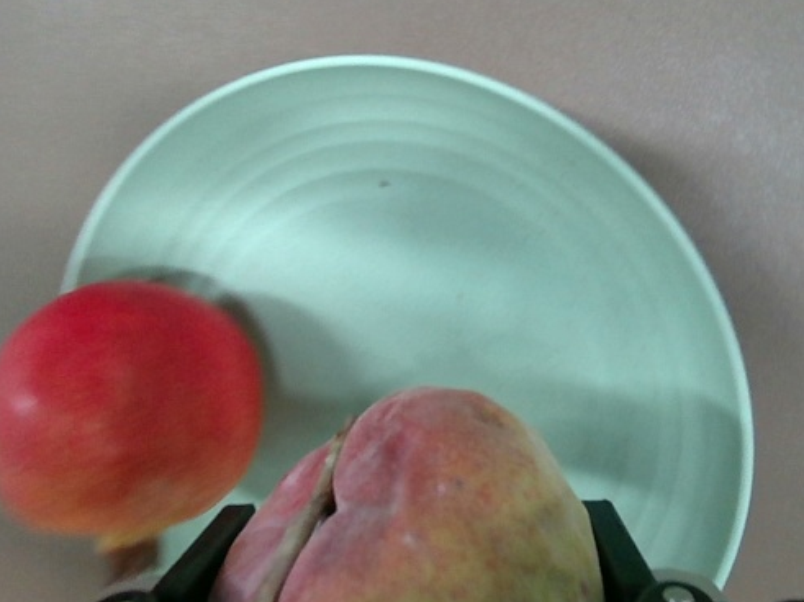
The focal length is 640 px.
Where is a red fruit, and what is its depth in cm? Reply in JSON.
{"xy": [120, 401], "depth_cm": 16.4}
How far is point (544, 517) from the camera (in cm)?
11.5
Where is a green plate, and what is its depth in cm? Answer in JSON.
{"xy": [408, 224], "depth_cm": 20.3}
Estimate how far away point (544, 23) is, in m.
0.188
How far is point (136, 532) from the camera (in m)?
0.175
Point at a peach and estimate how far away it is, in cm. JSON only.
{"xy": [444, 565], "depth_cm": 10.3}
